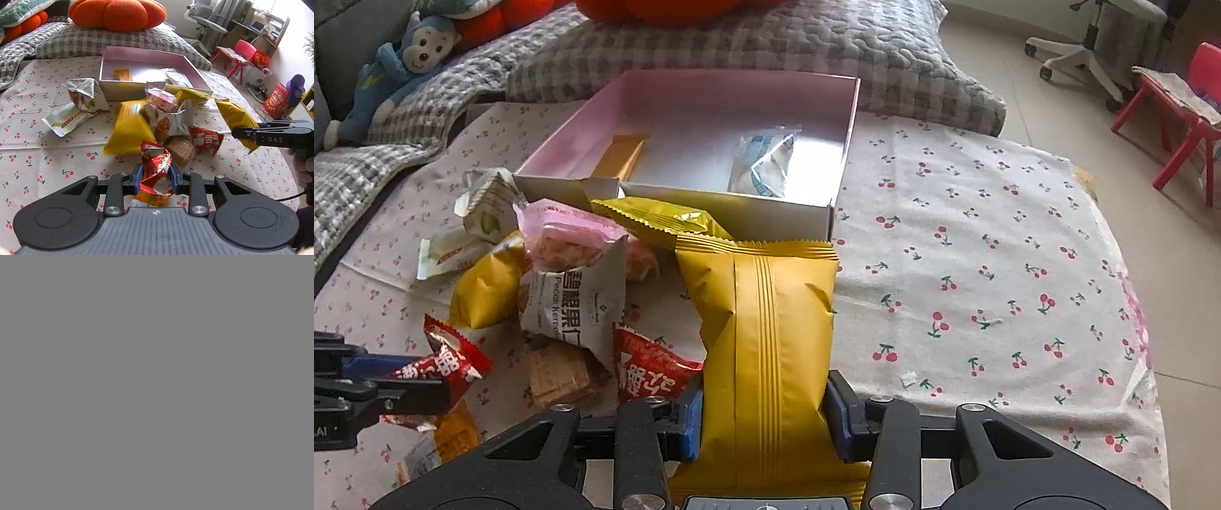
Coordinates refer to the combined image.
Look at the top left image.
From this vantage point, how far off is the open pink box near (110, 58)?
14.7 inches

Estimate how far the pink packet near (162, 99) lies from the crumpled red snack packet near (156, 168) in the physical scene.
4.1 inches

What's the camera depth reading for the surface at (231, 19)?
58.0 inches

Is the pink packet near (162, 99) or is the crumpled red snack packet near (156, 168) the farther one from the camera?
The pink packet

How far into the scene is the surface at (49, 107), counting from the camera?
9.0 inches

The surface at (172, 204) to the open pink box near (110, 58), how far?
15.7 inches

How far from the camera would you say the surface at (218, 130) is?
12.0 inches

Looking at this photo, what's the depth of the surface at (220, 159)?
9.9 inches

